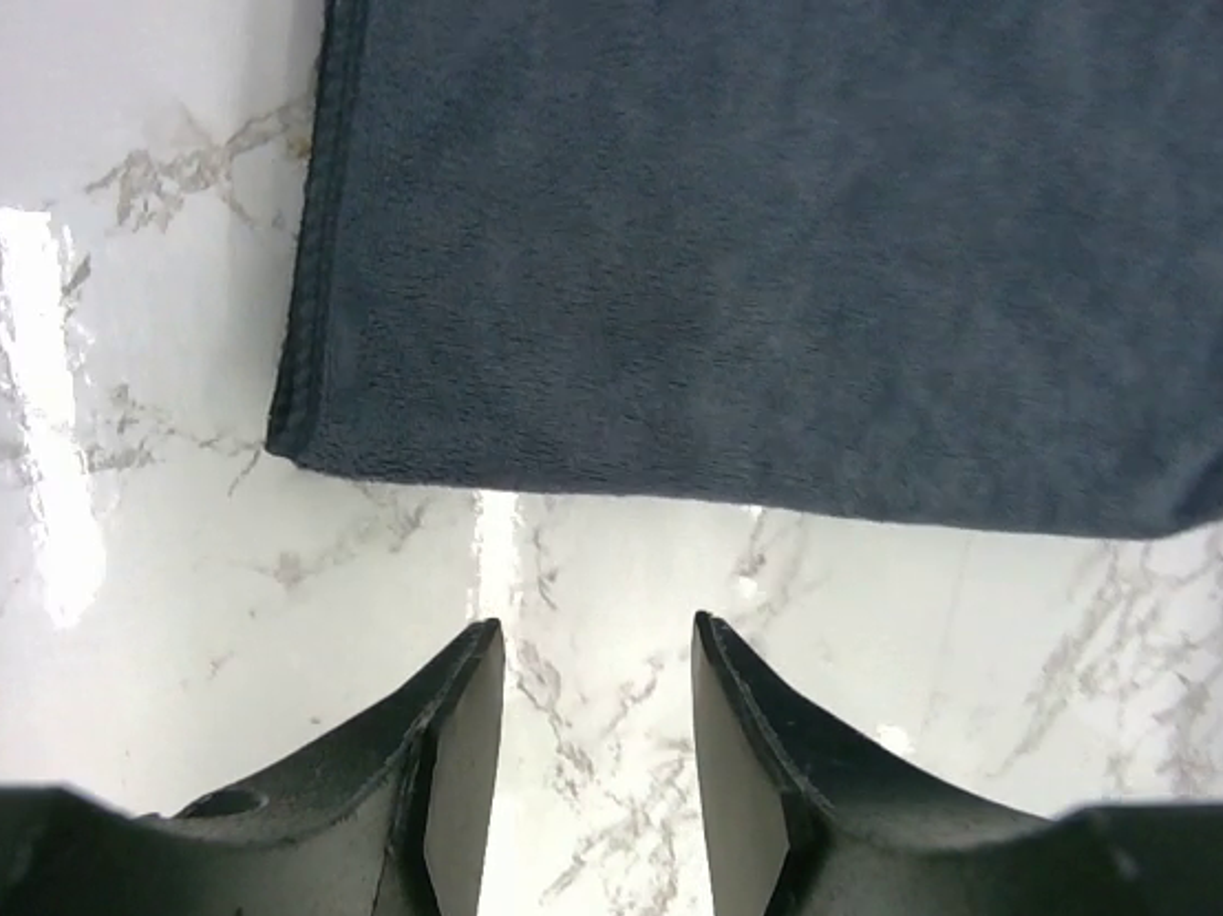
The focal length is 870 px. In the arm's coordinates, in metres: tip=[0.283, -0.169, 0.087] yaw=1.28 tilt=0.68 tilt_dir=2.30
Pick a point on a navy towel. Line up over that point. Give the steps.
Navy towel: at (870, 259)
Going straight down, the gripper lands at: (480, 524)
Gap right in the image ≈ 0.097 m
Gap up in the image ≈ 0.062 m
Image right, in the arm's axes = (cos(yaw), sin(yaw)) = (cos(1.28), sin(1.28)) = (0.287, 0.958)
Image up, in the arm's axes = (-sin(yaw), cos(yaw)) = (-0.958, 0.287)
Move = gap right * image right + gap up * image up = 0.097 * (0.287, 0.958) + 0.062 * (-0.958, 0.287) = (-0.032, 0.111) m
New position = tip + move = (0.283, -0.169) + (-0.032, 0.111) = (0.251, -0.058) m
Distance to move = sqrt((-0.032)^2 + 0.111^2) = 0.116 m
Lined up already (within 0.02 m)? 0.116 >= 0.02, so no
